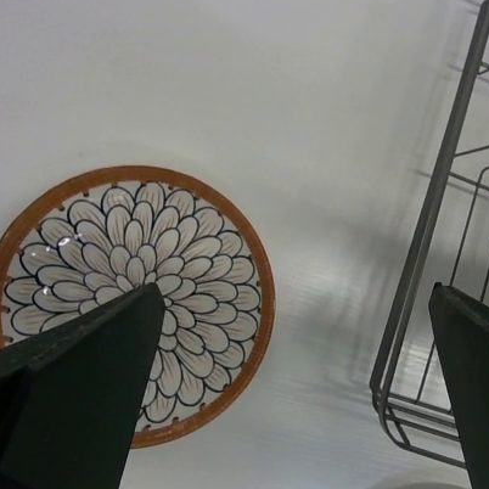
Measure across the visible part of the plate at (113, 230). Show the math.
Physical size ≈ 20.3 cm
Edges: (18, 217), (254, 370)
Size in the image = √((254 - 18)² + (370 - 217)²) = 281 px
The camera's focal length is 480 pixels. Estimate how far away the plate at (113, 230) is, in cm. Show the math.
Distance from the camera = focal length · physical size / size in the image = 480 · 20.3 / 281 = 34.7 cm
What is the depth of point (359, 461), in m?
0.387
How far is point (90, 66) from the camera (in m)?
0.388
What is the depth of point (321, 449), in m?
0.383
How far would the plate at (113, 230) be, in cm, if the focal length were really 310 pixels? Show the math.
Distance from the camera = focal length · physical size / size in the image = 310 · 20.3 / 281 = 22.4 cm
